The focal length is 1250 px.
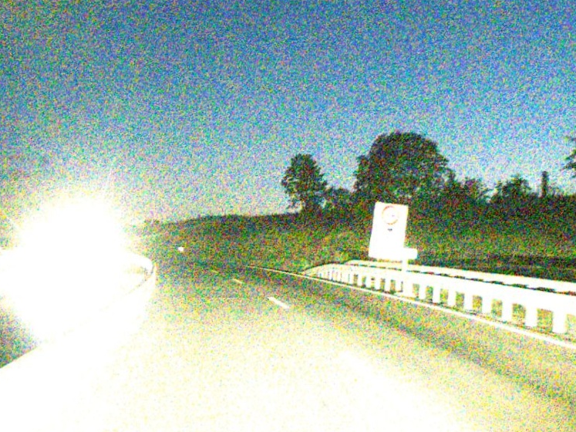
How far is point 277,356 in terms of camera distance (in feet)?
55.7

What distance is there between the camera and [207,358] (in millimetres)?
16475

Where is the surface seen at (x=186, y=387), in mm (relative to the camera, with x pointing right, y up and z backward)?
(-1082, -1751, -13276)

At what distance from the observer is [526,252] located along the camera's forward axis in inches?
2076

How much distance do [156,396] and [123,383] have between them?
135cm

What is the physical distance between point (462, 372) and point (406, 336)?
5.83m

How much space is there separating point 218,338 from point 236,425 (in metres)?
9.49

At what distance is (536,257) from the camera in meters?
50.2

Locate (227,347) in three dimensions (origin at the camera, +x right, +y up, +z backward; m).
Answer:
(-0.90, -1.83, -18.19)

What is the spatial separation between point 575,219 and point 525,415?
140 feet

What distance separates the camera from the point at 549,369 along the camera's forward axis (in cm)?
1566

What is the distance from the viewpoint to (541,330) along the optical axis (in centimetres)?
2369

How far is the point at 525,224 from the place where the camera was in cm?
6093

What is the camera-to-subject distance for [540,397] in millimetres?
12819

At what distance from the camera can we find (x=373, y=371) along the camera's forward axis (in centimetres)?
1508

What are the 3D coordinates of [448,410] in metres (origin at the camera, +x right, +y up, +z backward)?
(1.51, -1.73, -11.66)
